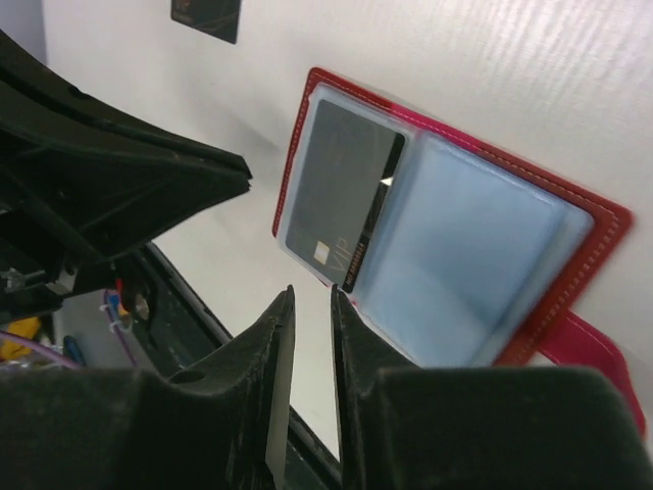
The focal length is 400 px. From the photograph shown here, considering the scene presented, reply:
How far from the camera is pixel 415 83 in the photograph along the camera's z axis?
17.0 cm

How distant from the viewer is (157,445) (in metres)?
0.038

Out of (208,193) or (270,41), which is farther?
(270,41)

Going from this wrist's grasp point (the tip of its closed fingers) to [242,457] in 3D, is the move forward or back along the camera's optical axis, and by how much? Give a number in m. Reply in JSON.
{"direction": "back", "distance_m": 0.088}

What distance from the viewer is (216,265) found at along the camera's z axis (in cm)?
32.0

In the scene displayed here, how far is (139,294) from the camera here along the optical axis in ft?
1.422

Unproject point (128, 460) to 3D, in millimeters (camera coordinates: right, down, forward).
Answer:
(-17, 18, 33)

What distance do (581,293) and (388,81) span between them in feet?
0.384

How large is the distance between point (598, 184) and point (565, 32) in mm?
51

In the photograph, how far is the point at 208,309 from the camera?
350 millimetres

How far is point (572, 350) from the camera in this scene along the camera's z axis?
14.5cm

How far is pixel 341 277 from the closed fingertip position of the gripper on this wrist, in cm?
6.5

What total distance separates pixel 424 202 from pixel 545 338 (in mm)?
70

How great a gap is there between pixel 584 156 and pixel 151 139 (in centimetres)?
17.5

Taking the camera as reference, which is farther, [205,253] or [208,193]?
[205,253]

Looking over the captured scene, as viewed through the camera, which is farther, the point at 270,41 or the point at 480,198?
the point at 270,41

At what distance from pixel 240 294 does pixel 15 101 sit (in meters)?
0.187

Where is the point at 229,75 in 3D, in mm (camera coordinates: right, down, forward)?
(-65, -111, 258)

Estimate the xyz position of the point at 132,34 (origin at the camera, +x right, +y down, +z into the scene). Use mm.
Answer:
(-168, -182, 338)

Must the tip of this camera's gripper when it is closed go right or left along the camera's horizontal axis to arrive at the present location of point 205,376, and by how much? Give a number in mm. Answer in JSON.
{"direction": "left", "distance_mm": 17}

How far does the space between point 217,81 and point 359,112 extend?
0.130 meters

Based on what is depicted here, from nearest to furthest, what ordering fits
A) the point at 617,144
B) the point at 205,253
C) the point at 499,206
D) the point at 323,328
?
the point at 617,144
the point at 499,206
the point at 323,328
the point at 205,253

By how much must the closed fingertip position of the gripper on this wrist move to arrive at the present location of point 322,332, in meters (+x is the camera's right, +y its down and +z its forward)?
(0.002, 0.033, 0.097)

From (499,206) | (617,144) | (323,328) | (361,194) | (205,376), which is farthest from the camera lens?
(323,328)

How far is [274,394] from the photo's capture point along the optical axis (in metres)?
0.087

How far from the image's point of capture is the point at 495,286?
0.509 feet

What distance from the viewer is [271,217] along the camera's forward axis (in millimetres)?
258
